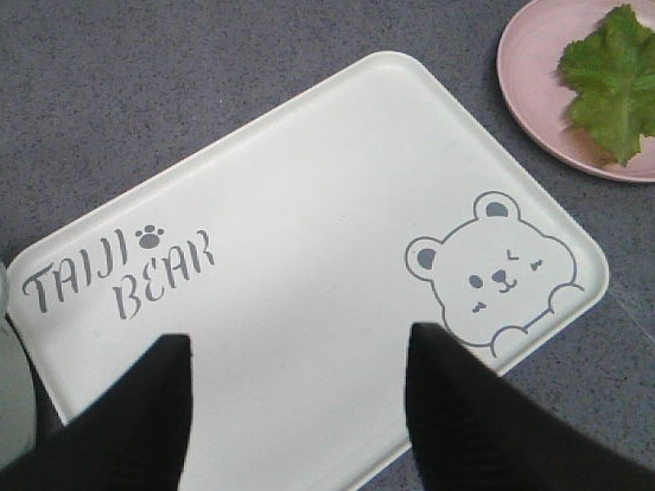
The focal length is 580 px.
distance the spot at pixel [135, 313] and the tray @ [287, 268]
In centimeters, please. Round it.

approximately 11 cm

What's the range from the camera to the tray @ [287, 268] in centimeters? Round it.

approximately 43 cm

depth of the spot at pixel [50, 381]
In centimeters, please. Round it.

approximately 39 cm

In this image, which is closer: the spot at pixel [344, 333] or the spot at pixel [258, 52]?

the spot at pixel [344, 333]

